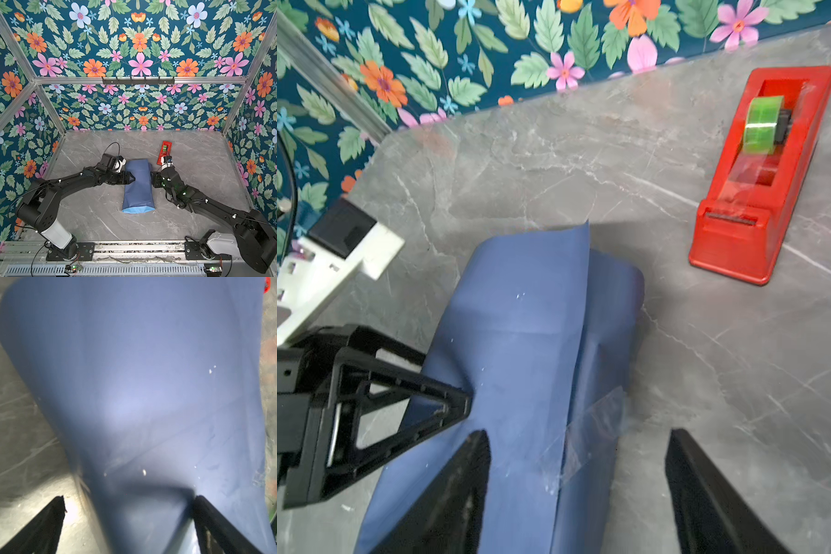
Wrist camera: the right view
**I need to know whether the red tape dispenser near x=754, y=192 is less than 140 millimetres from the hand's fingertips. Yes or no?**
No.

